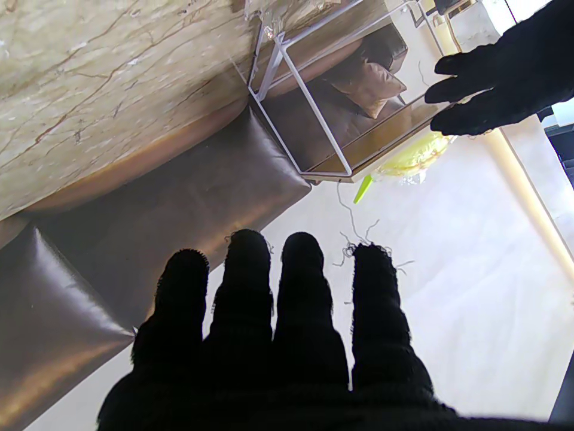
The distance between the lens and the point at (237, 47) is 34 centimetres.
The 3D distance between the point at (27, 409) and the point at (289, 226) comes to 47 centimetres.
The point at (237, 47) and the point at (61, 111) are 18 centimetres apart.
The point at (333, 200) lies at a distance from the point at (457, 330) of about 47 centimetres.
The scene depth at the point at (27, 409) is 39 centimetres.
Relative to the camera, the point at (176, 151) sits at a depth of 54 centimetres.
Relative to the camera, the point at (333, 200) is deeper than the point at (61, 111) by 49 centimetres.
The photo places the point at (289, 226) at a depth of 67 centimetres.
